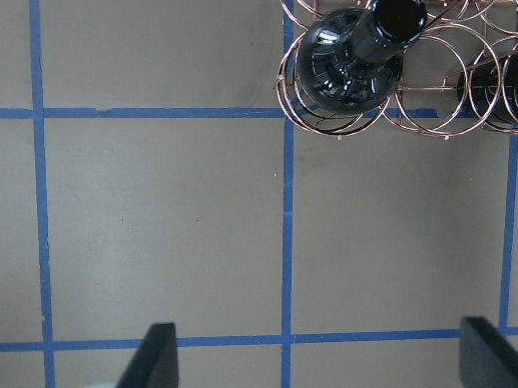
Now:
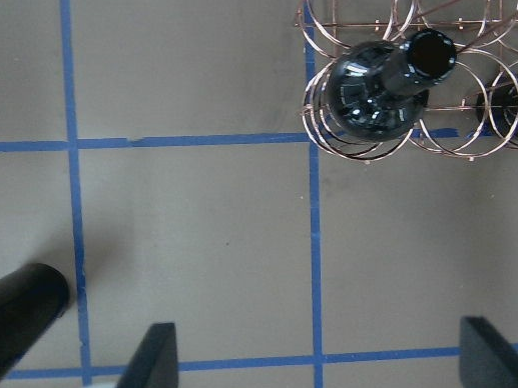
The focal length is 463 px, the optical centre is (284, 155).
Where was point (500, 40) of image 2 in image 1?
[482, 16]
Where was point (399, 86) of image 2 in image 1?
[368, 52]
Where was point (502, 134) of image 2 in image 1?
[480, 114]
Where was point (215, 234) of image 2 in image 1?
[185, 210]
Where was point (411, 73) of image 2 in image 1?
[379, 37]
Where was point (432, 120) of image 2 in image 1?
[411, 99]
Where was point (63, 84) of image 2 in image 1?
[28, 48]
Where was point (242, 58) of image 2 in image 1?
[217, 28]
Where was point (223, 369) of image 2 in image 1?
[191, 347]
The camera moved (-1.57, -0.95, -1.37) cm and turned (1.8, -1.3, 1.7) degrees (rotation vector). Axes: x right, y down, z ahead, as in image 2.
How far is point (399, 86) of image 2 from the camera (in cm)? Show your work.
In image 1: (368, 52)
Lens distortion: small
With the camera's turn undone = (368, 52) rotated by (-1.8, 1.3, -1.7) degrees = (375, 64)
Disparity in x = 375 - 399 = -24 px
Pixels from centre = 375 - 284 = 91 px
Depth = (focal length * move right - pixels from centre * move ahead) / disparity = (463 * (-1.57) - 91 * (-1.37)) / (-24) = (-726.91 - (-124.67)) / (-24) = -602.24 / (-24) = 25.1 cm
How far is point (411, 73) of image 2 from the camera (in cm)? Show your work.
In image 1: (379, 37)
Lens distortion: small
With the camera's turn undone = (379, 37) rotated by (-1.8, 1.3, -1.7) degrees = (386, 49)
Disparity in x = 386 - 411 = -25 px
Pixels from centre = 386 - 284 = 102 px
Depth = (focal length * move right - pixels from centre * move ahead) / disparity = (463 * (-1.57) - 102 * (-1.37)) / (-25) = (-726.91 - (-139.74)) / (-25) = -587.17 / (-25) = 23.5 cm
